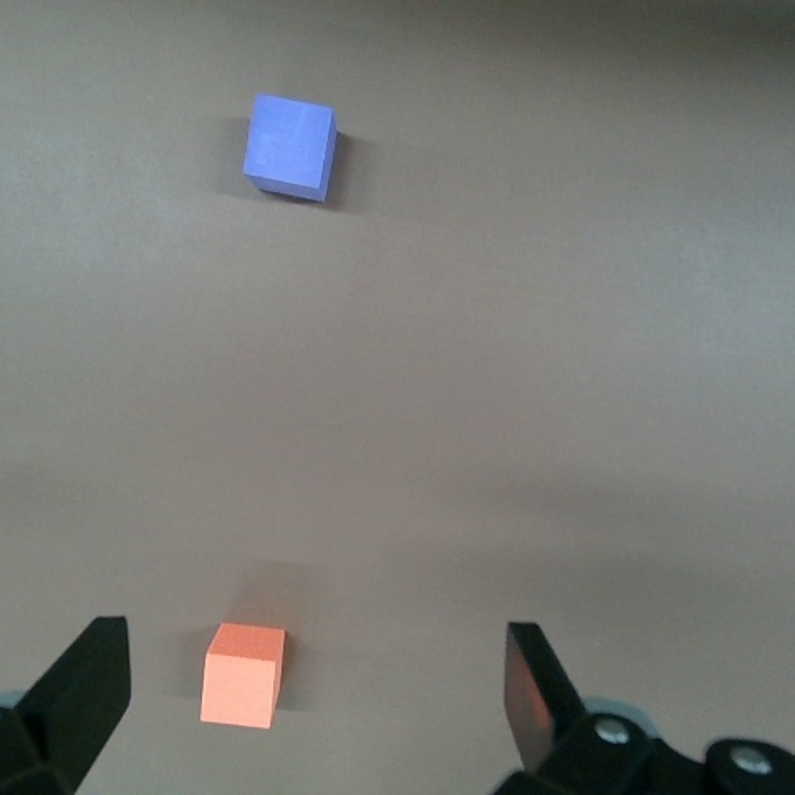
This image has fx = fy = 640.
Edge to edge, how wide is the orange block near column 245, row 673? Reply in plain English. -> Best guess: 6.5 cm.
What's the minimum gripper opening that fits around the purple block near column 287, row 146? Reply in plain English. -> Approximately 6.5 cm.
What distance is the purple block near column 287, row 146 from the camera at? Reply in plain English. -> Roughly 48.8 cm.
